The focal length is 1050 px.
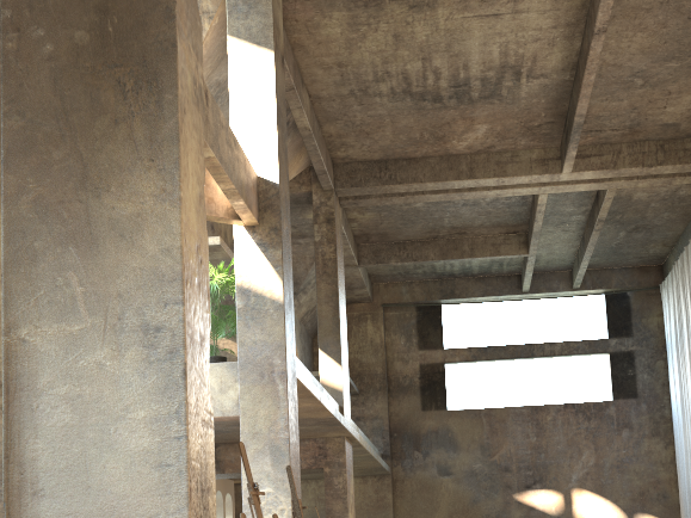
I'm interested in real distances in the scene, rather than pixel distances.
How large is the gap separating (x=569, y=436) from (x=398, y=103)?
13423 mm

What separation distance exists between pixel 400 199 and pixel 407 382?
8.94 m

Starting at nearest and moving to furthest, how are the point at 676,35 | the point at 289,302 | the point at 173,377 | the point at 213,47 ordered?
the point at 173,377, the point at 289,302, the point at 213,47, the point at 676,35

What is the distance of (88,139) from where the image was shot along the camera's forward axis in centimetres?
662

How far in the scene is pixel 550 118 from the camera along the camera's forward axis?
19.9 metres

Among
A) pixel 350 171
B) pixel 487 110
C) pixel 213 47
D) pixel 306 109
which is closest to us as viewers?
pixel 213 47

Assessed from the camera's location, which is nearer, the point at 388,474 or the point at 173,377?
the point at 173,377

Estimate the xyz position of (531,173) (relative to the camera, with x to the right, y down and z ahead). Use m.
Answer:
(3.69, -1.66, 21.12)

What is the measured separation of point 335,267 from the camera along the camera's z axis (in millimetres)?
21045

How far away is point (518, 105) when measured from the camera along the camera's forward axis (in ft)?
63.4

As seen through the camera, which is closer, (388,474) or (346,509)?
(346,509)

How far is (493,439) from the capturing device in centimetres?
2902

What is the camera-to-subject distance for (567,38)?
17.0 m

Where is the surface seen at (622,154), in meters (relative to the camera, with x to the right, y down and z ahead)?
(5.47, -2.04, 21.00)

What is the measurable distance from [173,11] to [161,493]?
292 centimetres

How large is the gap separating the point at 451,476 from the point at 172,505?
23.8 metres

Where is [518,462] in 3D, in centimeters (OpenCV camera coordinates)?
(484, 565, 2875)

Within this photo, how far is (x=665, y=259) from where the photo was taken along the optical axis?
29047 mm

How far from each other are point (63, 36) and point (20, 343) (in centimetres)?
191

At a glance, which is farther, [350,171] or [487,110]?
[350,171]

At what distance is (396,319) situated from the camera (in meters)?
30.4

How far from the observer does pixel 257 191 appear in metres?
13.7

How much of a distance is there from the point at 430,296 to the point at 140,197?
2393cm
